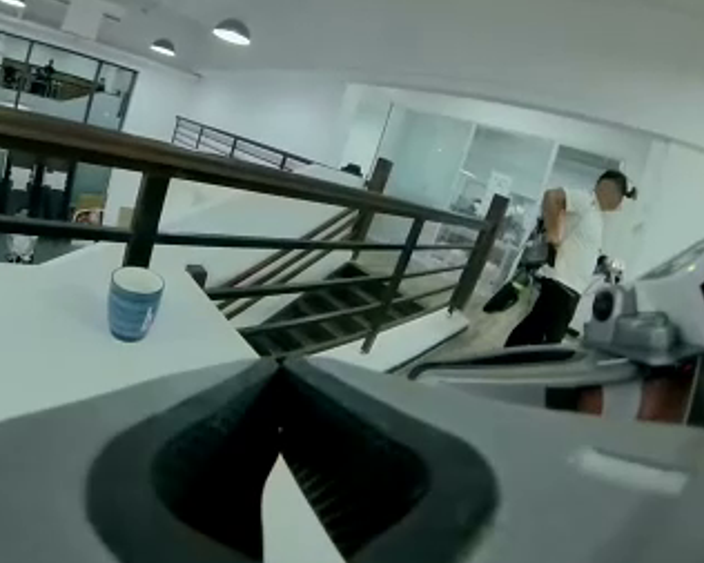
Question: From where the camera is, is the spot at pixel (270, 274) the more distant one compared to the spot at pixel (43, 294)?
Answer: Yep.

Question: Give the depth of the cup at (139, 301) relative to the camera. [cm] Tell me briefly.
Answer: Somewhere near 42.7 centimetres.

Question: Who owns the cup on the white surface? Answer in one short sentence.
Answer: The photo can't show who owns the cup.

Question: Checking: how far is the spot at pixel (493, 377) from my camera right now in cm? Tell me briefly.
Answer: Looks like 16.5 centimetres.

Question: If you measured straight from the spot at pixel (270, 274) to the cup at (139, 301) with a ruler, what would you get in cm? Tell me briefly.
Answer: roughly 312.2 centimetres

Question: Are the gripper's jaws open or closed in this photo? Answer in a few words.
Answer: I can't tell for sure

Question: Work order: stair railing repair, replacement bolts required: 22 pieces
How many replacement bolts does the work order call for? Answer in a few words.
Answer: 22 pieces

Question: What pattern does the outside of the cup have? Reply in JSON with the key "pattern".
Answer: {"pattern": "horizontal bands"}

